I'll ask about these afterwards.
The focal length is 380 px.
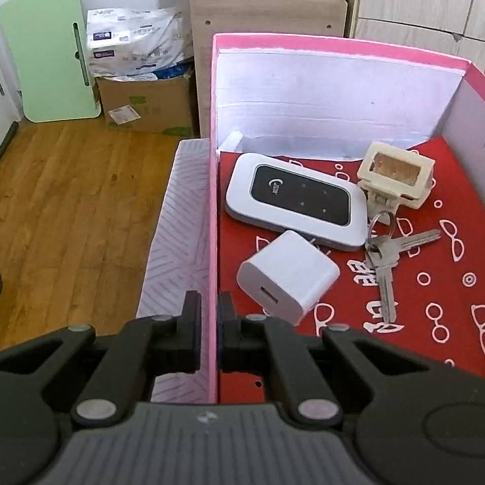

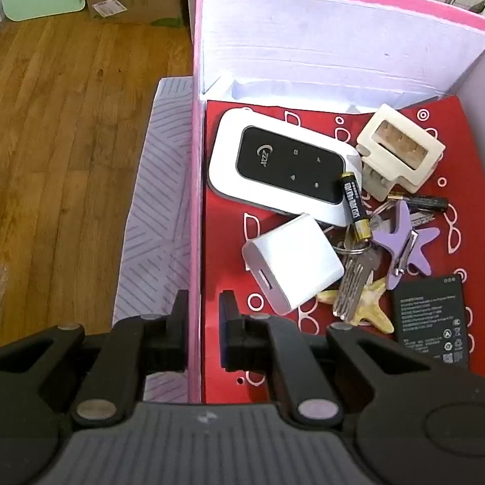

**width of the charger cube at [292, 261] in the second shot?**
45 mm

